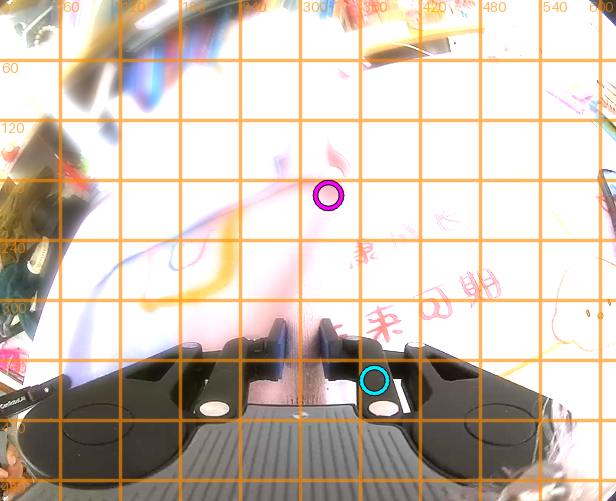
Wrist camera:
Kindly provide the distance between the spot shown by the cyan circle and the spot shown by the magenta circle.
20.2 cm.

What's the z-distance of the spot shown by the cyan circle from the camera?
6.8 cm.

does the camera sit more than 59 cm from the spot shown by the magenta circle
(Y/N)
N.

